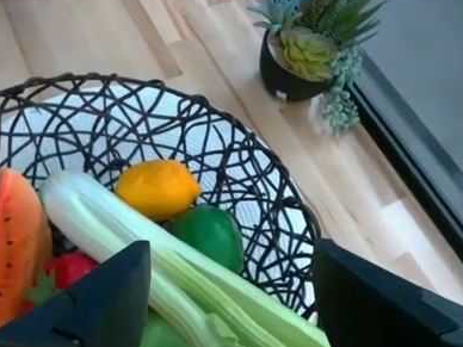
If this photo were printed mirror-reversed across a two-page spread, which page would the yellow lemon be on, left or right?
Answer: right
Would tapping the yellow lemon from the right move it closer to the middle of the image?
Answer: no
